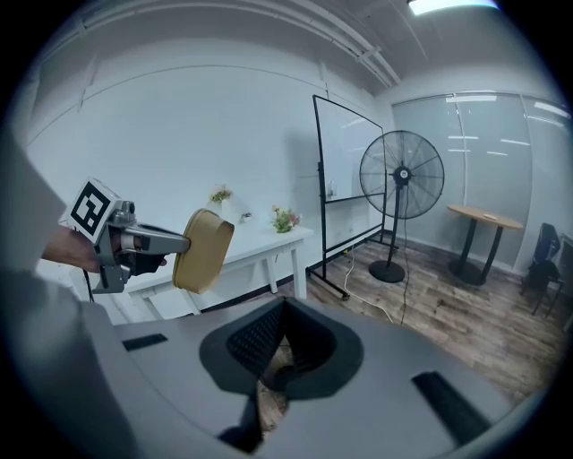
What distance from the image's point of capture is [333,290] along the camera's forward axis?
122.8 cm

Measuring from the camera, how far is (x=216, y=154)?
83.0cm

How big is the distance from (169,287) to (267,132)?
4.010 ft

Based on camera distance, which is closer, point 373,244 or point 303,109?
point 303,109

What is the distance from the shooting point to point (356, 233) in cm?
190.8

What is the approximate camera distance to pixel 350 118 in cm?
102.8

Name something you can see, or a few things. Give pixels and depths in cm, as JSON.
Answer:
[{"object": "container", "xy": [204, 250], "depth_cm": 20.6}]

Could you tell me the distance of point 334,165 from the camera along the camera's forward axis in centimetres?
102.3

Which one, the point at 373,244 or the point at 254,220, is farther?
the point at 373,244

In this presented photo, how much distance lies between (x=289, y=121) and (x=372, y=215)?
1.912 meters

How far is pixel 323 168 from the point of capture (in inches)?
38.05

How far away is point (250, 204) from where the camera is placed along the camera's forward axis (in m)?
1.045

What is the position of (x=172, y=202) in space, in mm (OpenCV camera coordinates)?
(-815, -199, 749)

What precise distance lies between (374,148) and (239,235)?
51.17 inches

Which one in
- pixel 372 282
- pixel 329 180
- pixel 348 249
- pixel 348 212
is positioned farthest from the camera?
pixel 348 249

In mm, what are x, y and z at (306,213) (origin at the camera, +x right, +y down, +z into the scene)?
(171, -173, 1349)

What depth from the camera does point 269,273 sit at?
47.18 inches

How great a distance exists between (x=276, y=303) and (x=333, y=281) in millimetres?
1428
